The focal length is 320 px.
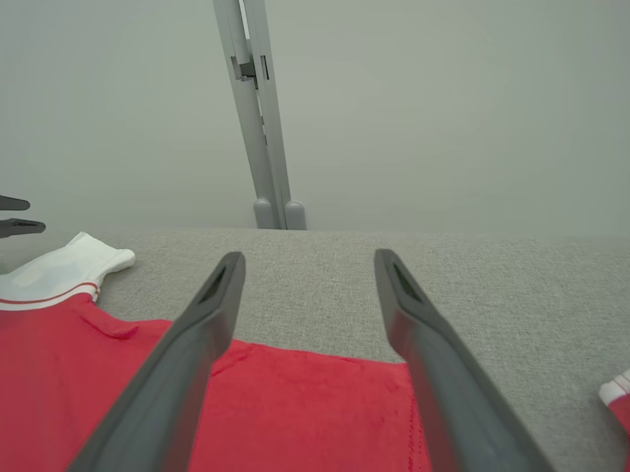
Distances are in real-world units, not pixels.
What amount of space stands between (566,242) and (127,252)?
1.405ft

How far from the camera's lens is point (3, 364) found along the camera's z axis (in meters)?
0.218

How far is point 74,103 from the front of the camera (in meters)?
0.606

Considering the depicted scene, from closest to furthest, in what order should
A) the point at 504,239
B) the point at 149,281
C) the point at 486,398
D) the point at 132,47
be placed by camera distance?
the point at 486,398
the point at 149,281
the point at 504,239
the point at 132,47

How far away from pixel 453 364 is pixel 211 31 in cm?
59.7

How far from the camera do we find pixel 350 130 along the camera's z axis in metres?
0.557

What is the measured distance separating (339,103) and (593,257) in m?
0.395

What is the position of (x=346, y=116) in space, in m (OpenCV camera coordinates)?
(0.054, -0.201, 0.543)

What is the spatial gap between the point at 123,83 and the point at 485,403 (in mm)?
713

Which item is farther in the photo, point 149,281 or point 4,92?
point 4,92

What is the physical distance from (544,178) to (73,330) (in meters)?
0.677

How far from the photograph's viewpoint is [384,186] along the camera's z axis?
60.9 cm

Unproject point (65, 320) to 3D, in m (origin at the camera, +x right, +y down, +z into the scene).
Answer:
(-0.201, 0.069, 0.247)

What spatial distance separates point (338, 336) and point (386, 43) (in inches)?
17.26

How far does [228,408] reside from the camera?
0.187 metres

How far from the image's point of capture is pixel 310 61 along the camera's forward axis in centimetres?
50.2

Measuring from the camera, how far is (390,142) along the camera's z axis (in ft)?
1.833

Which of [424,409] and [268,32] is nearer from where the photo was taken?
[424,409]

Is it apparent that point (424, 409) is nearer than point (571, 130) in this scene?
Yes

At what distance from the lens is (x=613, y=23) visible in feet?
1.377

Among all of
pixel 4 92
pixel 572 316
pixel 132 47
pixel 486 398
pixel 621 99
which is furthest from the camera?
pixel 4 92

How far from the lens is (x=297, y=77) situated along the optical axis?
0.517m

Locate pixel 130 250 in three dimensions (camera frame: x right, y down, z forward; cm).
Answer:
(-18.2, 1.5, 30.8)
